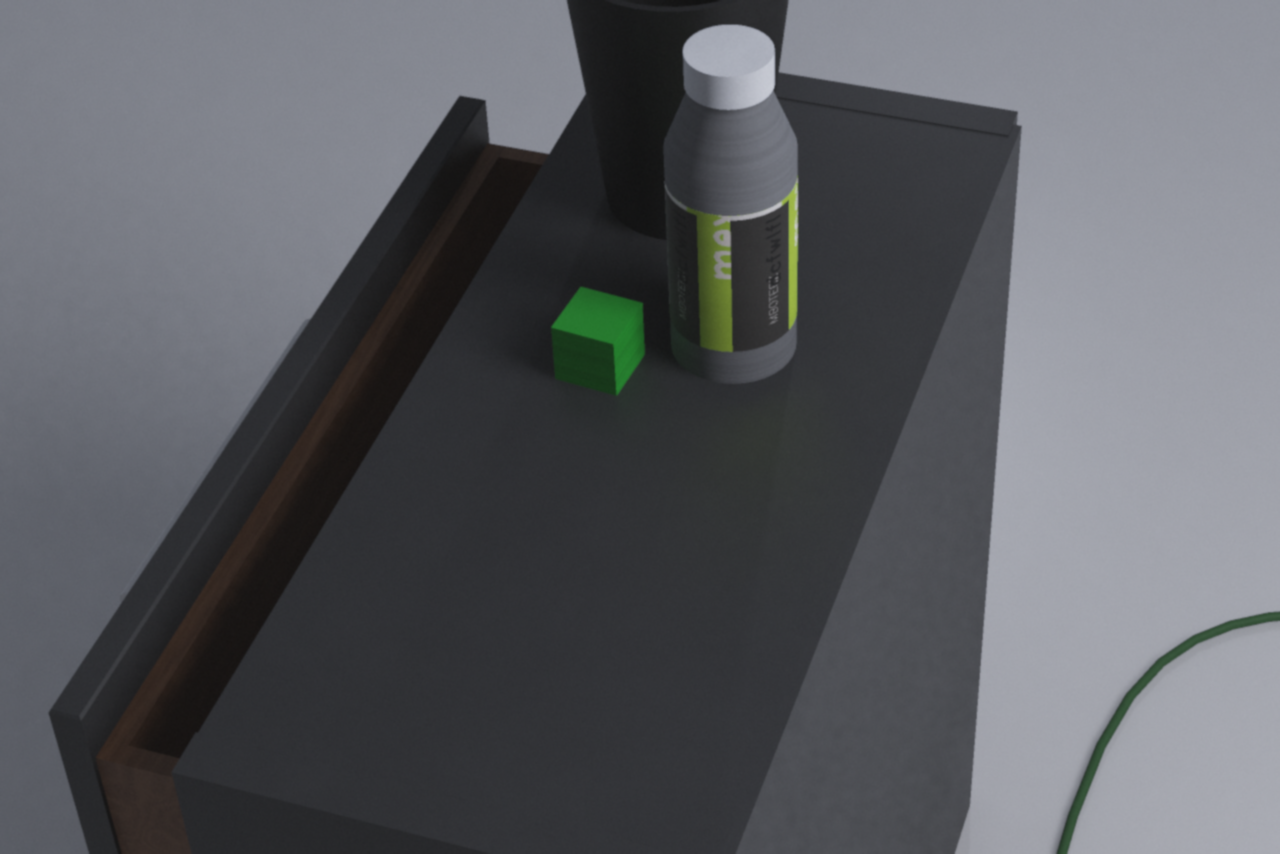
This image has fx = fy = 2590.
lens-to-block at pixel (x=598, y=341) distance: 35.5 inches.
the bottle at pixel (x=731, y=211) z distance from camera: 34.1 inches.
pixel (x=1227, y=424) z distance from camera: 59.4 inches.
